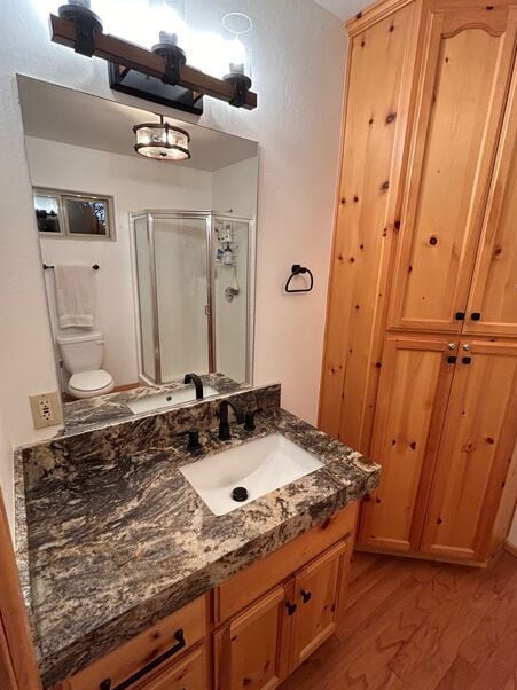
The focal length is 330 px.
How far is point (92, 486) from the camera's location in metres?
0.97

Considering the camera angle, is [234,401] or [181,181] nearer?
[181,181]

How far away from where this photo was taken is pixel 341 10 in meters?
1.29

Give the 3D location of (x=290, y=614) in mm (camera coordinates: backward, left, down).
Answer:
(-1020, -100, 837)

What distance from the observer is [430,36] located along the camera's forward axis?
1.17 meters

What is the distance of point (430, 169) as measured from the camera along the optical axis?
1.26 m

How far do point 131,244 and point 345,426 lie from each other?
1.24m

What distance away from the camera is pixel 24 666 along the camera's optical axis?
1.35 feet

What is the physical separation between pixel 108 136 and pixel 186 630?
1.31m

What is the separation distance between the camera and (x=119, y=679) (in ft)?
2.23

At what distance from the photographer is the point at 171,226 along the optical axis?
1.14 m

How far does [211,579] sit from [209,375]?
2.39 feet

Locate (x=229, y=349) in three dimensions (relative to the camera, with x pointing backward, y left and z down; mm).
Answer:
(-1368, 116, 18)

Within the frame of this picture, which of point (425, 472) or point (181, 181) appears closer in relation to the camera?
point (181, 181)

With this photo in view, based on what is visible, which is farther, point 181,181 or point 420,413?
point 420,413

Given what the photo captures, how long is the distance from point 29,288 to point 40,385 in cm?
28

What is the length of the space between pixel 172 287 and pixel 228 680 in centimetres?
120

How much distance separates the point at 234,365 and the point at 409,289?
788mm

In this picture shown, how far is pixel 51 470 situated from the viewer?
100 centimetres

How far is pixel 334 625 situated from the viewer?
1.24 metres

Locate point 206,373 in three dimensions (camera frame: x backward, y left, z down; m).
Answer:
(-1.33, 0.20, 0.11)
